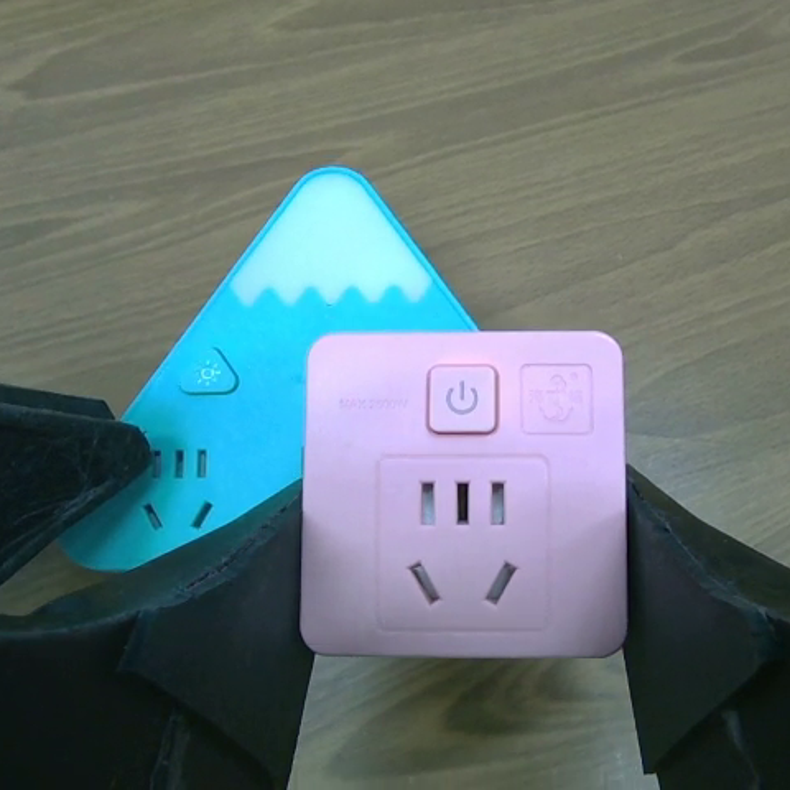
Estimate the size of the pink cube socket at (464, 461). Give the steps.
Real size ~ 5.8 cm
Edge pixels: (464, 333), (464, 655)
Size in pixels = 655 - 333 = 322 px
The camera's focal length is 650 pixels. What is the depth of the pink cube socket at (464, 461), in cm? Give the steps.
Distance = focal length * real size / size in pixels = 650 * 5.8 / 322 = 11.7 cm
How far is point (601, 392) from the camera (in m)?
0.119
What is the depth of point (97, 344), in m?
0.227
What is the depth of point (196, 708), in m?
0.081
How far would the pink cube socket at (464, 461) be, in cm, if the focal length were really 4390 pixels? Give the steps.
Distance = focal length * real size / size in pixels = 4390 * 5.8 / 322 = 79.1 cm
